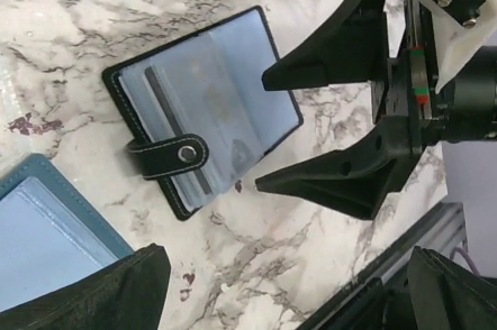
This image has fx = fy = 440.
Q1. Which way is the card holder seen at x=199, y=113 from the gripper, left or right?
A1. left

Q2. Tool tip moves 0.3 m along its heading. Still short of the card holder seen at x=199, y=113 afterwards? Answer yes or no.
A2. no

